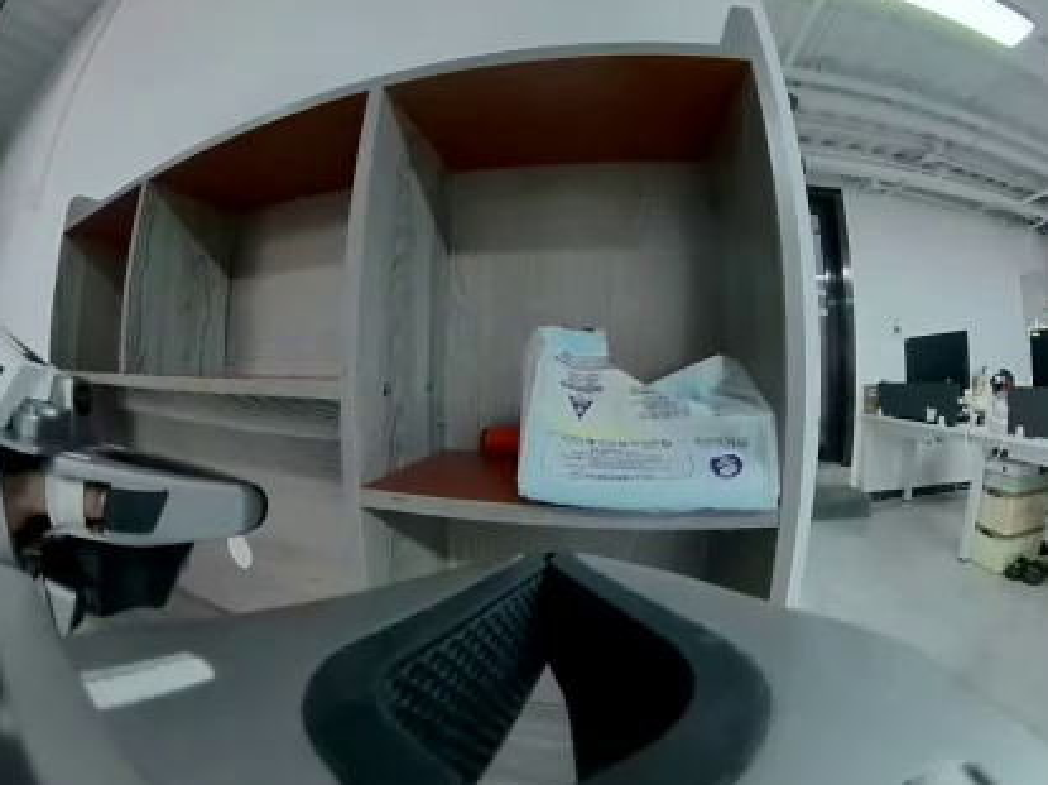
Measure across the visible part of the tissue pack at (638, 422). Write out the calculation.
Real size ≈ 13.2 cm
Edge pixels: (520, 414), (777, 432)
Size in the image = sqrt((777 - 520)^2 + (432 - 414)^2) = 258 px
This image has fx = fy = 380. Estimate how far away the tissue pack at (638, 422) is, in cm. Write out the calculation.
Depth = focal length * real size / size in the image = 380 * 13.2 / 258 = 19.4 cm
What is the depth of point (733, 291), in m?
0.257
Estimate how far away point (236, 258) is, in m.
0.375
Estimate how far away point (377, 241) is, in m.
0.226
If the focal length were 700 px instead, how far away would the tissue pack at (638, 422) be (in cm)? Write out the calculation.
Depth = focal length * real size / size in the image = 700 * 13.2 / 258 = 35.8 cm
